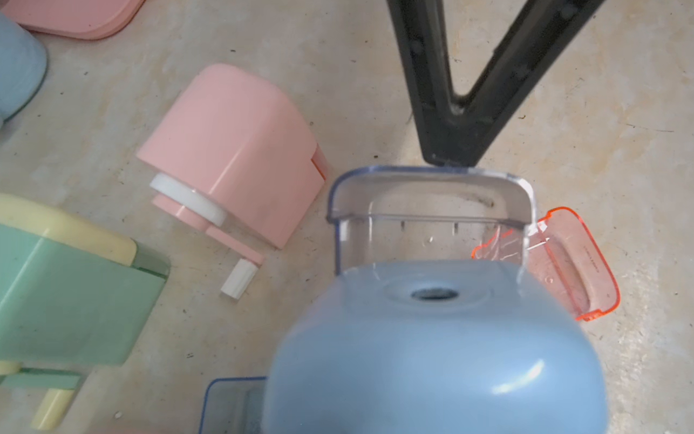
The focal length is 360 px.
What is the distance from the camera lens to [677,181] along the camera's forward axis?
0.617 feet

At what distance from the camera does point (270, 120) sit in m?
0.183

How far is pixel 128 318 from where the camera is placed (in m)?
0.224

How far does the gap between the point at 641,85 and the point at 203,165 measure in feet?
0.906

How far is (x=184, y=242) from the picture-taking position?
0.254m

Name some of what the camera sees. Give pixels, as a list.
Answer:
- clear tray (429,216)
- light blue pencil sharpener (435,395)

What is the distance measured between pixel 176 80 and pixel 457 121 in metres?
0.284

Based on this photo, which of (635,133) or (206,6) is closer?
(635,133)

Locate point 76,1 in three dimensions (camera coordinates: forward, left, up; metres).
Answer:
(0.375, 0.228, 0.177)

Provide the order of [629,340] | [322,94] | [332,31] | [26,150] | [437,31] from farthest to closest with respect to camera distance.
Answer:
[26,150] > [332,31] > [322,94] > [629,340] > [437,31]

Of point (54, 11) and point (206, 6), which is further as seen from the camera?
point (54, 11)

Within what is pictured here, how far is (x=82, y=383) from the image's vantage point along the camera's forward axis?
23.6cm

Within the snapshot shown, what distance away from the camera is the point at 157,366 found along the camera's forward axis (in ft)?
0.746

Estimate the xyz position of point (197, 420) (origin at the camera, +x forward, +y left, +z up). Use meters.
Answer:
(0.210, 0.075, -0.100)

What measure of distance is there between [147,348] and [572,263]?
0.811 feet

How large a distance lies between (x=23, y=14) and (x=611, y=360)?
0.518 meters

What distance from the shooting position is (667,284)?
6.68 inches

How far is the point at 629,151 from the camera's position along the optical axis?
20.2cm
